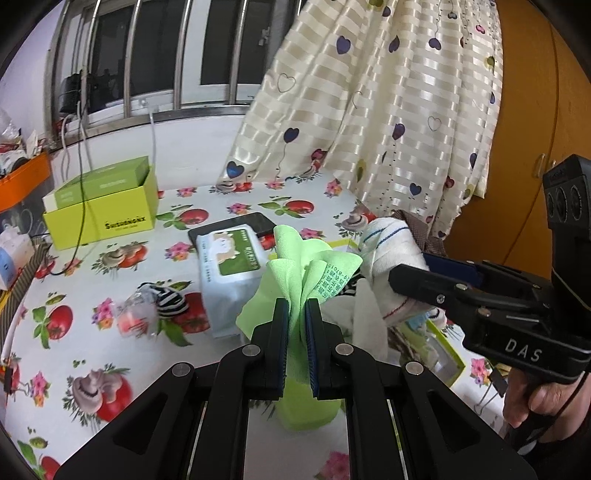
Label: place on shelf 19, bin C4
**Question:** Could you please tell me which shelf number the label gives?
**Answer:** Shelf 19

**Question:** How far into the scene is the surface at (170, 350), counting from the camera in centimeters?
**Answer:** 21.9

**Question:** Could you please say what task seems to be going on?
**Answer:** The gripper seems to be picking up or moving a light green sock-like item over the table.

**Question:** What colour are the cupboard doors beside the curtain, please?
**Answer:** Orange-brown

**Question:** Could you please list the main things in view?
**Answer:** A patterned table covering, green boxes, socks or cloths, a white packet, a dark phone-like object, a curtain, a barred window and a black gripper.

